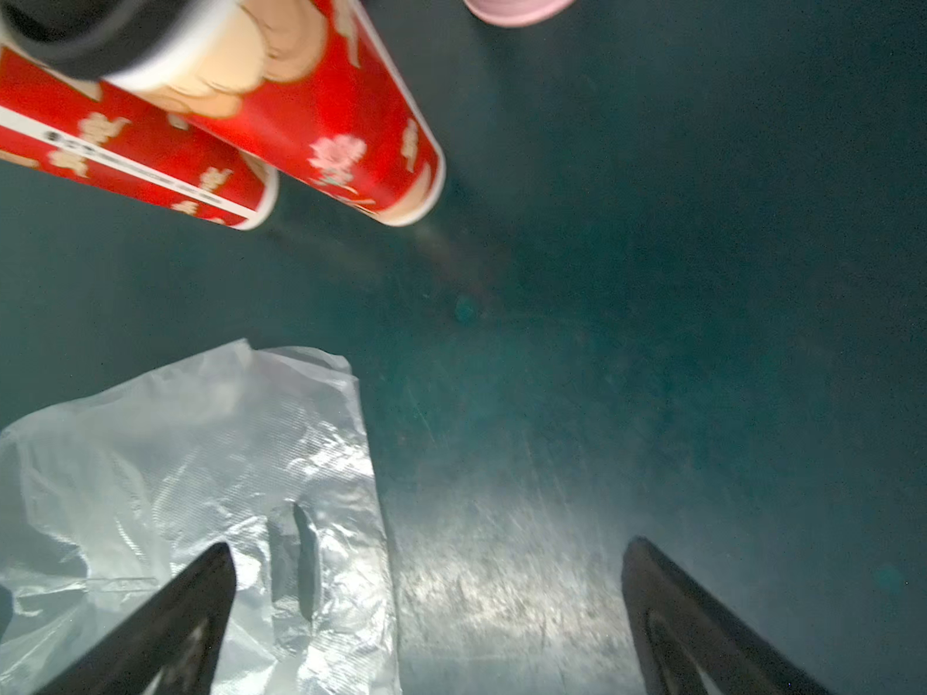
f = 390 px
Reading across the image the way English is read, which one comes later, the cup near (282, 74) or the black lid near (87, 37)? the cup
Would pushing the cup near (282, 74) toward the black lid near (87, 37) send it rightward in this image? no
